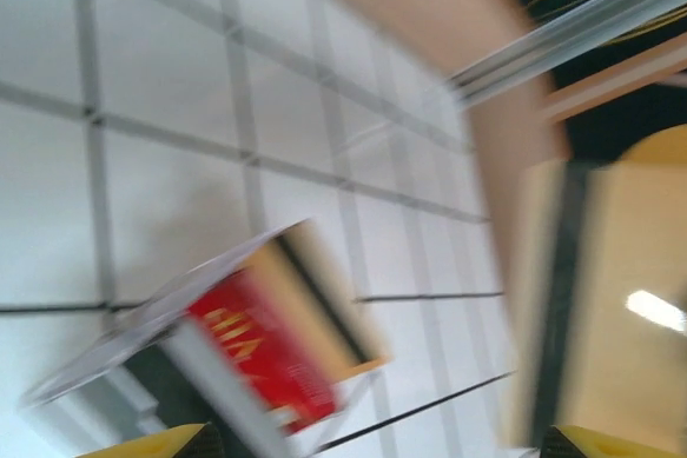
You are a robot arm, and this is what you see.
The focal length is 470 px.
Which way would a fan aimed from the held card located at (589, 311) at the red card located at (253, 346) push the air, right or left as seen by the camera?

Left

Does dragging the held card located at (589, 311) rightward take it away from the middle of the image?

Yes

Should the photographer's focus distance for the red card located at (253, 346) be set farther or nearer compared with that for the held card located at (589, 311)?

Farther

